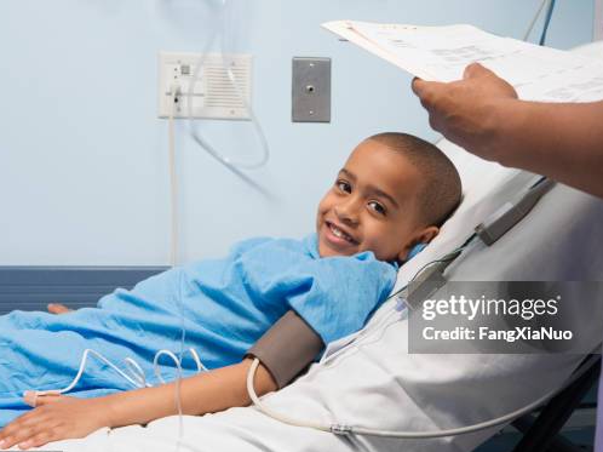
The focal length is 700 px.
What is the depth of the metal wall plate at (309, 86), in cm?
163.7
